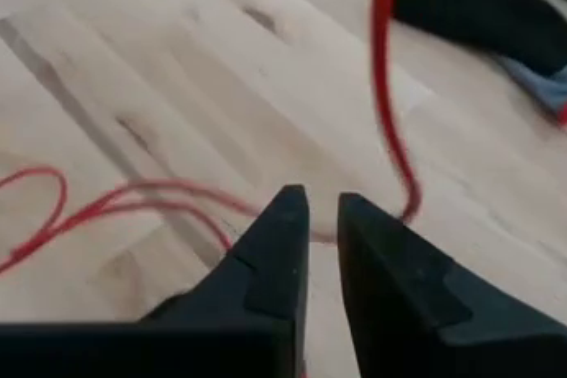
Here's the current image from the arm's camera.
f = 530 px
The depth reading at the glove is 36.0 cm.
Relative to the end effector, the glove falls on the right.
